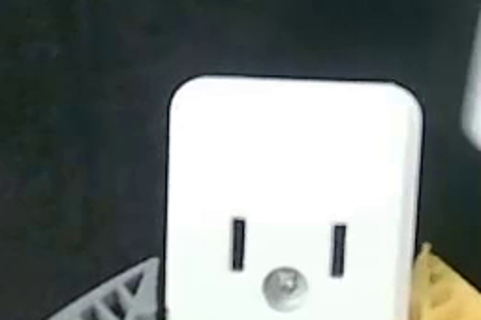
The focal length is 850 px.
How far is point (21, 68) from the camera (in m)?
0.139
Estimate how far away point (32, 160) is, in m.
0.141
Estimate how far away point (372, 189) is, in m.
0.104
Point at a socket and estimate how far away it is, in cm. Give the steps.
Location: (290, 262)
Edges: (165, 297), (407, 303)
Span in pixels = sqrt((407 - 165)^2 + (303 - 297)^2) = 242 px
Physical span: about 3.0 cm
Depth = focal length * physical span / span in pixels = 850 * 3.0 / 242 = 10.5 cm
